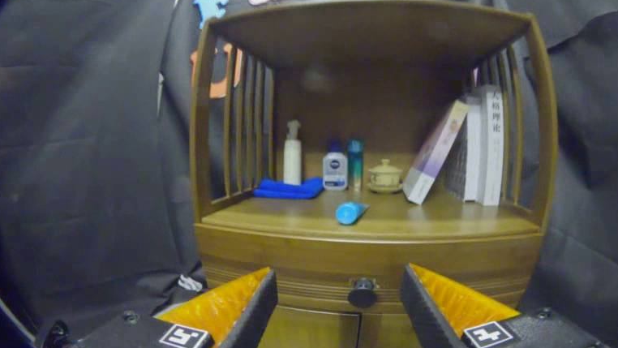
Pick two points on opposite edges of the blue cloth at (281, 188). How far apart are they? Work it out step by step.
Physical span ≈ 15.4 cm
Opposite edges: (254, 190), (322, 187)
Apparent span = √((322 - 254)² + (190 - 187)²) = 68 px
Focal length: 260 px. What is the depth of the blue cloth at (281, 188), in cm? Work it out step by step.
Depth = focal length × physical span / apparent span = 260 × 15.4 / 68 = 58.9 cm
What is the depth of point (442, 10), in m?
0.31
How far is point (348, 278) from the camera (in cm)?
32.3
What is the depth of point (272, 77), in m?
0.63
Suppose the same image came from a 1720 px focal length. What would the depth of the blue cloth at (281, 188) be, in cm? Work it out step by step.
Depth = focal length × physical span / apparent span = 1720 × 15.4 / 68 = 389.5 cm
